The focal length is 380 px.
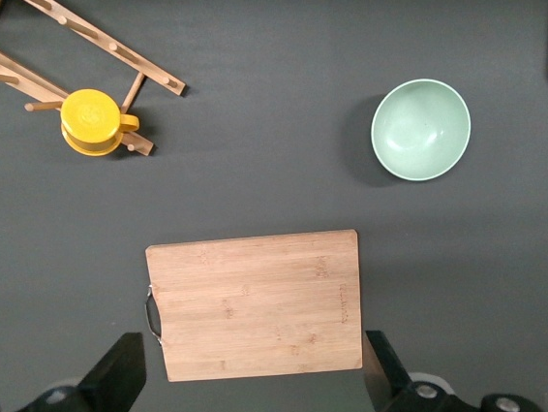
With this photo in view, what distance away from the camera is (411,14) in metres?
0.528

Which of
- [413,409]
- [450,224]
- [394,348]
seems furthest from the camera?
[394,348]

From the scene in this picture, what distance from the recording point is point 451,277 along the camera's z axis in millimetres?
600

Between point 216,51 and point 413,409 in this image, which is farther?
point 216,51

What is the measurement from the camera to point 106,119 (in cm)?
46.5

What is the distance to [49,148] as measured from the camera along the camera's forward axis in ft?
1.883

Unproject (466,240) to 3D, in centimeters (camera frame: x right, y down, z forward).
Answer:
(30.5, 5.5, 58.8)

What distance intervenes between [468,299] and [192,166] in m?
0.493

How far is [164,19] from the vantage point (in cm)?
53.6

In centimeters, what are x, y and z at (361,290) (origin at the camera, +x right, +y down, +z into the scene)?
(14.3, 13.7, 60.6)

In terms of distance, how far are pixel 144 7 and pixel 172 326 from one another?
48.4 cm

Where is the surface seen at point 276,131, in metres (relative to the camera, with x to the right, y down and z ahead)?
(0.004, -0.111, 0.562)

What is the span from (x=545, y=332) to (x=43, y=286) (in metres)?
0.841

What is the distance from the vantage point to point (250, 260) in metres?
0.586

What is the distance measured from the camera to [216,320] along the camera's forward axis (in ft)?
1.993

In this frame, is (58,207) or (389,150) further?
(58,207)

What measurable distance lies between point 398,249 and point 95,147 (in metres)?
0.466

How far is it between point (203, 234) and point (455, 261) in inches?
15.93

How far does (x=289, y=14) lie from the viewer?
20.93 inches

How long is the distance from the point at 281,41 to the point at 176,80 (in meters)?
0.159

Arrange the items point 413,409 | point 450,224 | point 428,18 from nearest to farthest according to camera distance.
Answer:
1. point 413,409
2. point 428,18
3. point 450,224

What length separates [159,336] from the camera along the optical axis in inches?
24.65

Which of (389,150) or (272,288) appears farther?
(272,288)
